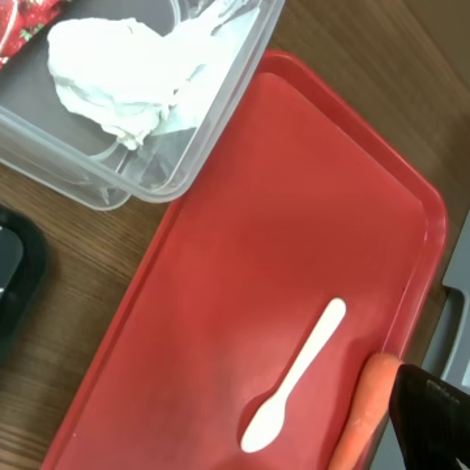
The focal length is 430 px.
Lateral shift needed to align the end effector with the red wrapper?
4.2 inches left.
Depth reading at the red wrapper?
Roughly 9.6 inches.
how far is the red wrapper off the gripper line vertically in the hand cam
3.0 inches up.
